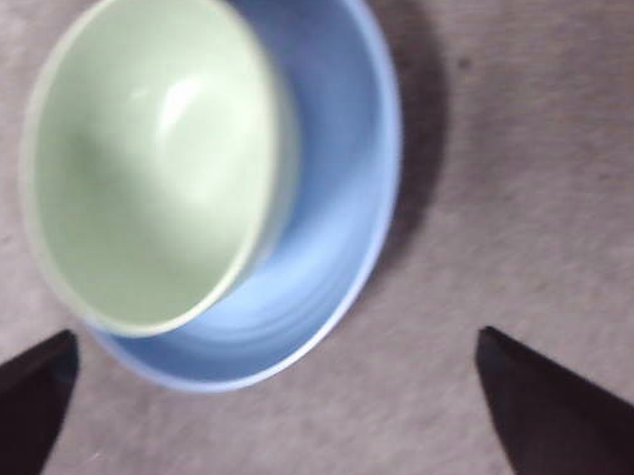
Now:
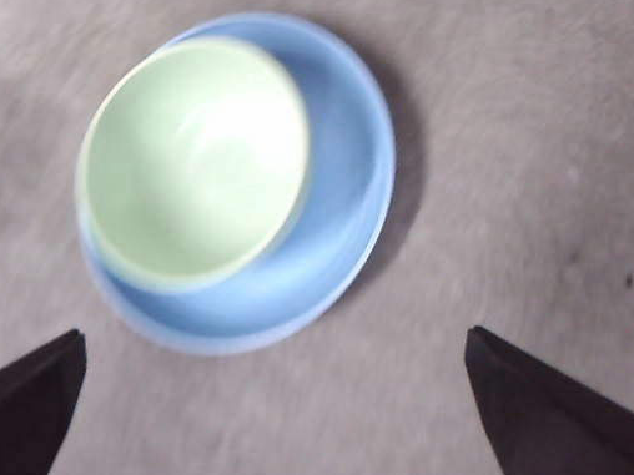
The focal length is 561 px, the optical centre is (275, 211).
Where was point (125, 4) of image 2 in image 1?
out of view
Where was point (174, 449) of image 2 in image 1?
[119, 412]
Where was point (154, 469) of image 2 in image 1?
[110, 437]
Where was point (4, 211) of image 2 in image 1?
out of view
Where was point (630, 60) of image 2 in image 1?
out of view
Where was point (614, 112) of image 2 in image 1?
out of view
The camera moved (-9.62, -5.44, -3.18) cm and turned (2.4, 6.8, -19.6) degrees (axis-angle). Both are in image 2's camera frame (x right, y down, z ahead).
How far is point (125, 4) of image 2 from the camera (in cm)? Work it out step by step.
Match in image 1: out of view, so can't triangulate
Depth ≈ 41.0 cm
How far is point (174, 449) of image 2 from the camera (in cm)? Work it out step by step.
Match in image 1: (119, 412)
Lens distortion: small
With the camera's turn undone = (119, 412) rotated by (-2.4, -6.8, 19.6) degrees = (-25, 369)
Shift in x = -25 - 174 = -199 px
Pixels from centre = -25 - 275 = -300 px
Depth = (focal length · move right - pixels from centre · move ahead) / shift = (561 · (-9.62) - (-300) · (-3.18)) / (-199) = (-5396.82 - 954) / (-199) = -6350.82 / (-199) = 31.9 cm
